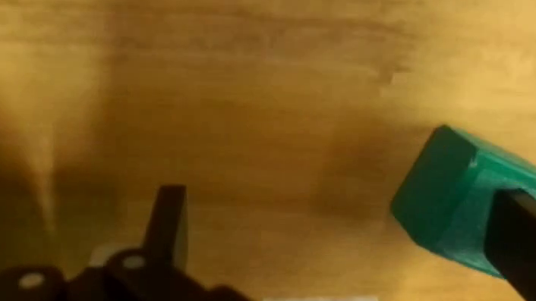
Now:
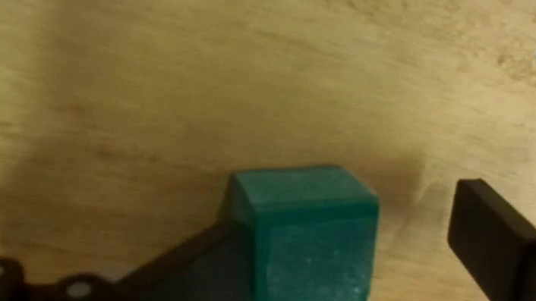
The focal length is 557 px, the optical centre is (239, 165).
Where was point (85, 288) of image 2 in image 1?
on the gripper
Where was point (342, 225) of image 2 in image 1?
moved
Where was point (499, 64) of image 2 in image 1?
out of view
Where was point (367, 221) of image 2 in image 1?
moved
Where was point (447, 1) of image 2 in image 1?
out of view
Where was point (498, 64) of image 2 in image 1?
out of view
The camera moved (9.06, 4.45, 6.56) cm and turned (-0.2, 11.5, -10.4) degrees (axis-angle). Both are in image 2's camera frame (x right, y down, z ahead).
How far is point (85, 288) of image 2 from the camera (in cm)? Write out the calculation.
In image 1: it moves with the camera, so can't triangulate
Estimated depth: about 10.5 cm
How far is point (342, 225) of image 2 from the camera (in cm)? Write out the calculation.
In image 1: it moved, so can't triangulate
Estimated depth: about 13.8 cm
